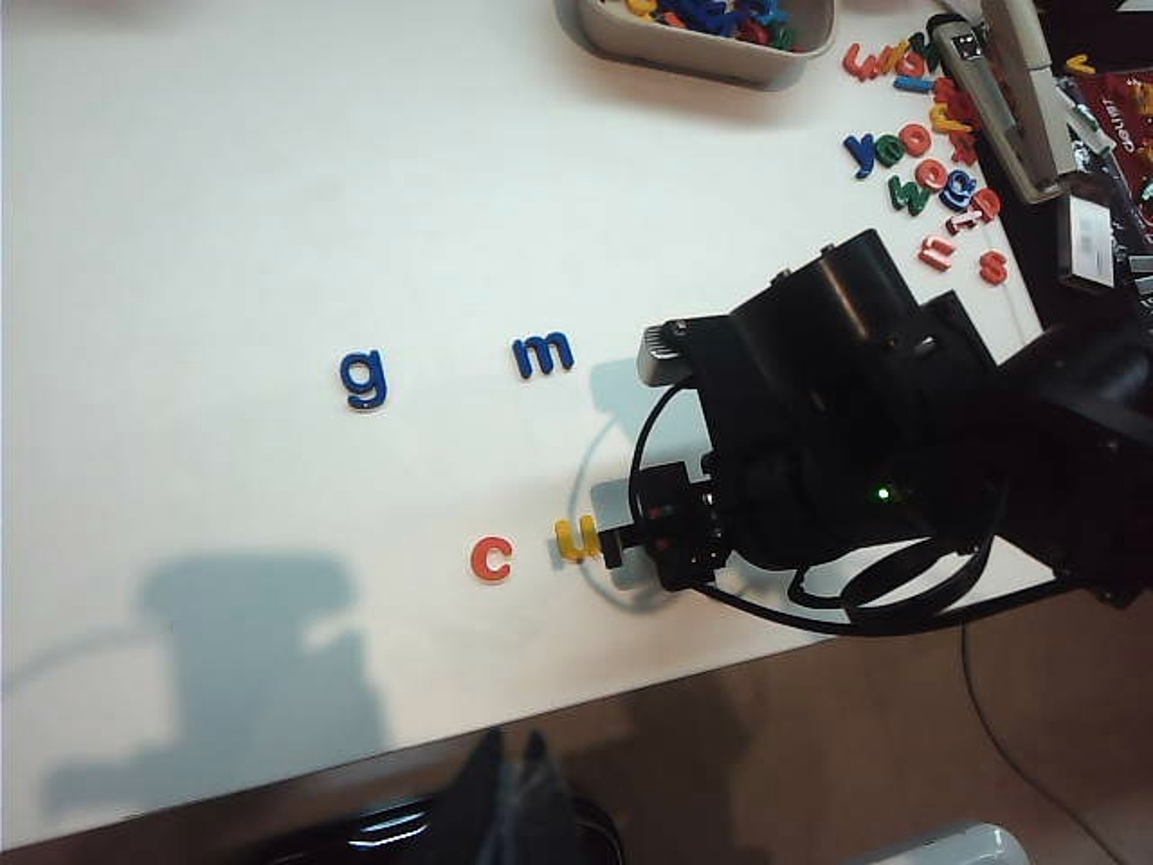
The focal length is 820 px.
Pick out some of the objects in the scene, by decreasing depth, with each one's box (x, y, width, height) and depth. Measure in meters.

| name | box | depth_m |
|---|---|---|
| blue letter m | [512, 332, 63, 46] | 0.491 |
| red letter c | [470, 535, 43, 47] | 0.450 |

